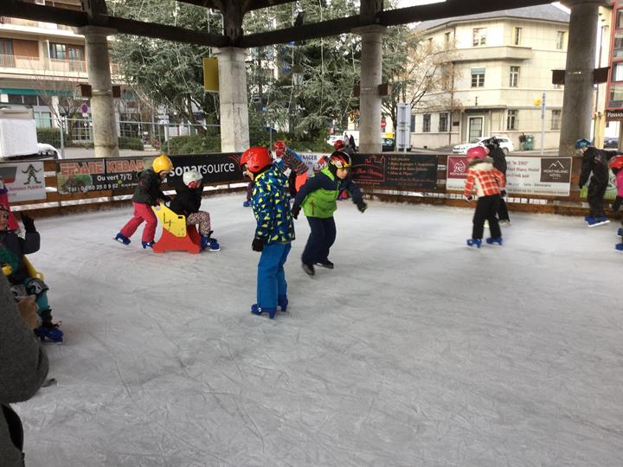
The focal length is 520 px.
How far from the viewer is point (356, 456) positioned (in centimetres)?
289

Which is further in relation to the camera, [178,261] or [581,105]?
[581,105]

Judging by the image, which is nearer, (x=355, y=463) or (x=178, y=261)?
(x=355, y=463)

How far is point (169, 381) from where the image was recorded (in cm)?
380

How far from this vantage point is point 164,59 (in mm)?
24031

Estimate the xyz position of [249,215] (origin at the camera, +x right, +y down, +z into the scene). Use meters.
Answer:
(-1.39, -0.40, 11.66)

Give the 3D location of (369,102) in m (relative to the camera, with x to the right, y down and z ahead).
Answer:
(1.67, -3.76, 14.90)

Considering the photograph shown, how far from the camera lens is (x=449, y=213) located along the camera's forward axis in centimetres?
1202

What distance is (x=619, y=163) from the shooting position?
27.8ft

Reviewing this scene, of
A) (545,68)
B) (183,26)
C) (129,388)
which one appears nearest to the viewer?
(129,388)

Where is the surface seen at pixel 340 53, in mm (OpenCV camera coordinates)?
(1348, -8391, 24188)

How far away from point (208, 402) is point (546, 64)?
4973 cm

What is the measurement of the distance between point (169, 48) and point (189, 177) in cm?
1853

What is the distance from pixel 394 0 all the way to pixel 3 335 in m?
27.0

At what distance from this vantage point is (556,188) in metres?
11.3

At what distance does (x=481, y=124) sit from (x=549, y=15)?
11686 millimetres

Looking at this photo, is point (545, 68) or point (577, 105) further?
point (545, 68)

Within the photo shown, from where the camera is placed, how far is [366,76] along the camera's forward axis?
14719mm

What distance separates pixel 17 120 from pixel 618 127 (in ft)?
159

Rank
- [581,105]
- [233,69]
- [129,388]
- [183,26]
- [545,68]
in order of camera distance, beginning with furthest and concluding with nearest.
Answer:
1. [545,68]
2. [183,26]
3. [233,69]
4. [581,105]
5. [129,388]

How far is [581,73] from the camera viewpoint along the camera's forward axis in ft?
37.2

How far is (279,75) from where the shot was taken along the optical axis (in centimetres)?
2484

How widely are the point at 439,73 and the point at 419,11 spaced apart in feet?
102
